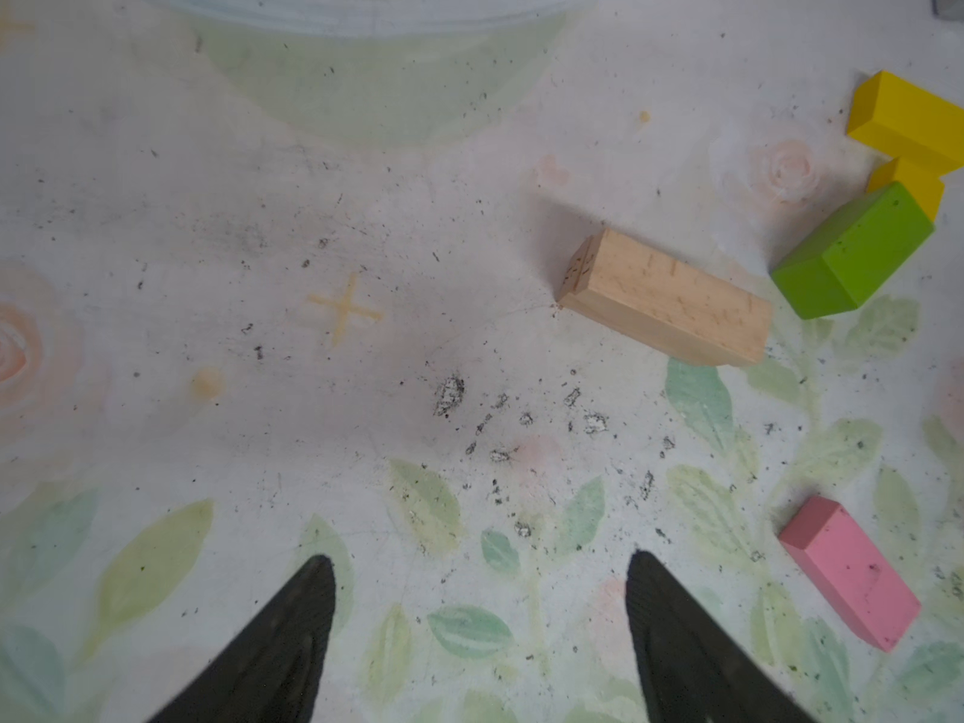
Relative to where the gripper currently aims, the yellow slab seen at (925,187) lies 23.6 cm right and 6.3 cm up.
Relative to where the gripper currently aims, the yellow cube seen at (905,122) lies 22.9 cm right and 9.1 cm up.
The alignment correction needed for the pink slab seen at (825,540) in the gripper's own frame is 15.8 cm right and 6.9 cm down.
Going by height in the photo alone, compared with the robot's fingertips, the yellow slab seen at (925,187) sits higher.
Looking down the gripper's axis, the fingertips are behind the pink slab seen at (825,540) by 6.6 cm.
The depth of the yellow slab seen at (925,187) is 21.3 cm.
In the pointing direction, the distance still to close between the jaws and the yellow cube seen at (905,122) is 18.0 cm.
